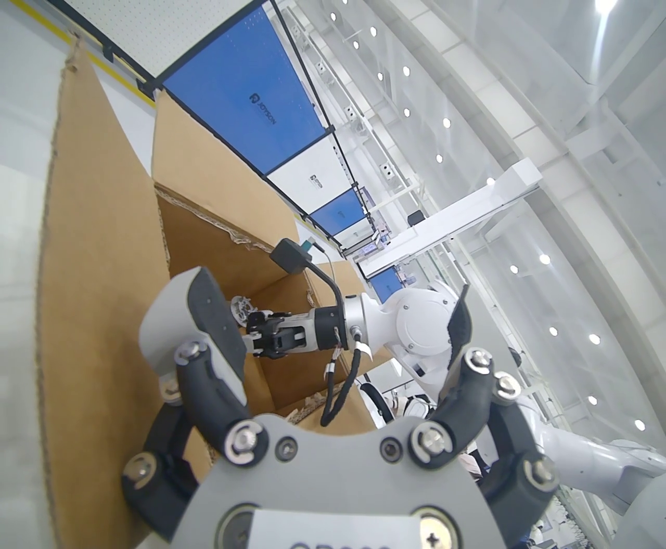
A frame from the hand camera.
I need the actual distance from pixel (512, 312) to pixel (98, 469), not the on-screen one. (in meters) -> 7.655 m.
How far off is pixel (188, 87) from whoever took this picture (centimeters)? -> 194.8 cm.
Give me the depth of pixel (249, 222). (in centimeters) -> 34.0 cm.
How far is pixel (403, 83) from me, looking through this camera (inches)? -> 239.8 in.
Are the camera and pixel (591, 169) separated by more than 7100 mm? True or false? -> False.
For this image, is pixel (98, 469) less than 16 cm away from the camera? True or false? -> True.
